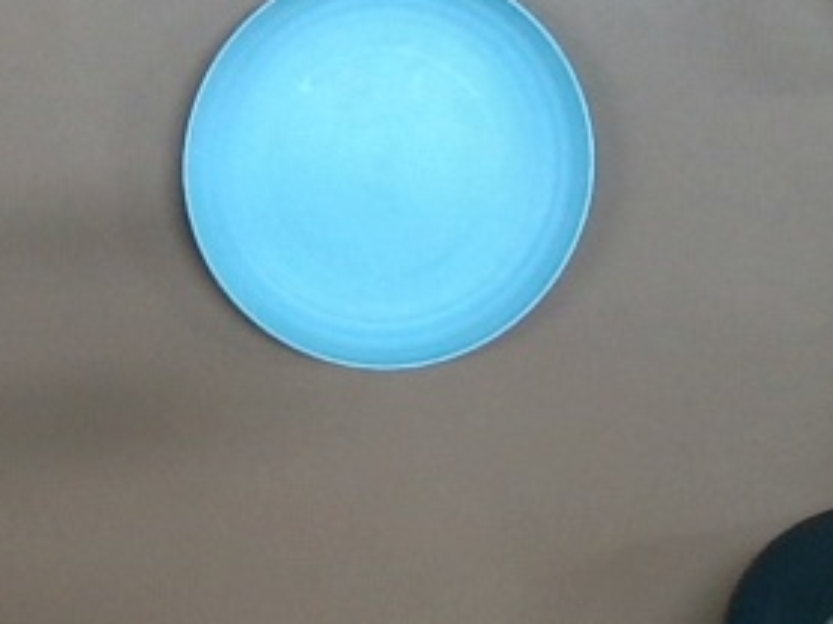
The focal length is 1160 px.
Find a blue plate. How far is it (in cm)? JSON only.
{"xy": [392, 168], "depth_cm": 57.6}
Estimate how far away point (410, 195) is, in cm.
57.9
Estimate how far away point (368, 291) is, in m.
0.587
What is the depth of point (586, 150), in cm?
56.4
